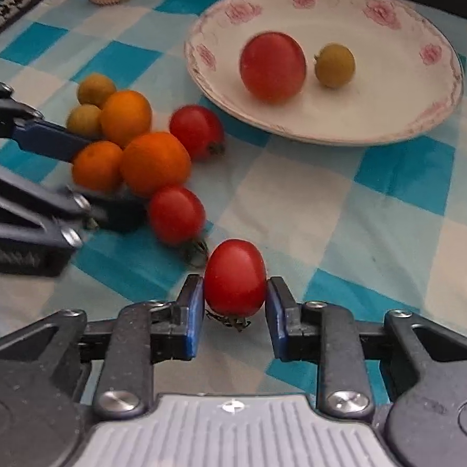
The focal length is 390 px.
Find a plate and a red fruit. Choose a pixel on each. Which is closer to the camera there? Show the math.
Plate: pixel (406, 87), depth ~ 24.0 cm
Red fruit: pixel (272, 66), depth ~ 21.7 cm
Comparison: 21.7 < 24.0
Closer: red fruit
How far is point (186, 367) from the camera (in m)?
0.162
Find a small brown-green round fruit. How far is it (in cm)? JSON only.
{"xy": [333, 63], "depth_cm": 23.2}
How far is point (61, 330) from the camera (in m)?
0.079
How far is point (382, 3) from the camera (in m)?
0.271
